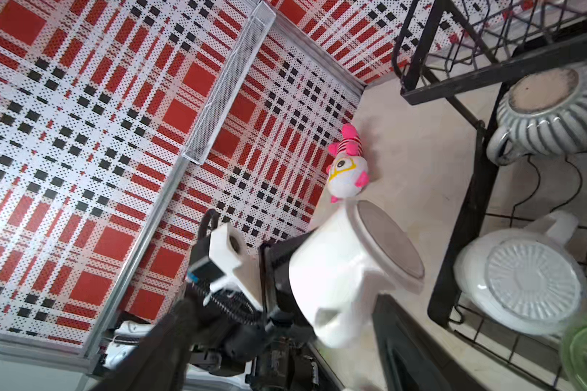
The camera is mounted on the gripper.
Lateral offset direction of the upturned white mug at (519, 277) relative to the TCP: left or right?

Right!

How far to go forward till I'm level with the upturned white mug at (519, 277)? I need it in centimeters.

Estimated 11.1 centimeters.

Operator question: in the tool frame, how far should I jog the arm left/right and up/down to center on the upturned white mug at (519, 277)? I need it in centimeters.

Shift 23.0 centimeters to the right and 9.8 centimeters down.

